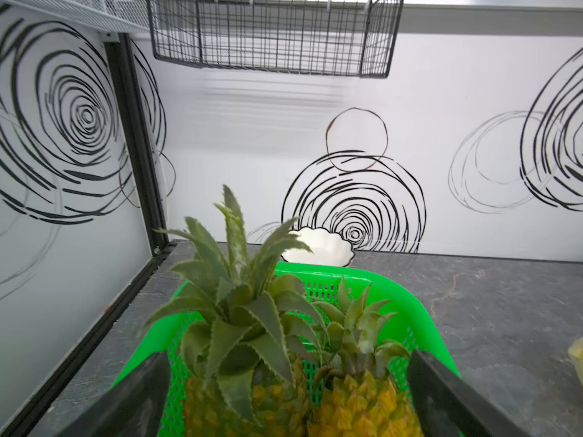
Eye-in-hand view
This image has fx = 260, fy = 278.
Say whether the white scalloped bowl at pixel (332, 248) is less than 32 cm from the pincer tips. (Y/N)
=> N
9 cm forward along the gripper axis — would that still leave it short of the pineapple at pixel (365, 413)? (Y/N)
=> N
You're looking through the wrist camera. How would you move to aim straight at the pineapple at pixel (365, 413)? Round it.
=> About 5 cm to the right and 10 cm down.
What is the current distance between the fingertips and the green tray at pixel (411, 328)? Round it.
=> Close to 22 cm.
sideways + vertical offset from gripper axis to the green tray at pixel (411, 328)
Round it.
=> To line the gripper up with the green tray at pixel (411, 328) in its own frame, it should move 13 cm to the right and 13 cm down.
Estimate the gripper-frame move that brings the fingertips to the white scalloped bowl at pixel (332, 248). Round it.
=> Measured from the fingertips in the gripper frame, the white scalloped bowl at pixel (332, 248) lies 9 cm to the right, 19 cm down and 37 cm forward.
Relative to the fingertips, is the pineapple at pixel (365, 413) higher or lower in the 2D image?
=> The pineapple at pixel (365, 413) is lower in the 2D image.
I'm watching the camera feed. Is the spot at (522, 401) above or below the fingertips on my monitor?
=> In the photo, the spot at (522, 401) is below the fingertips.
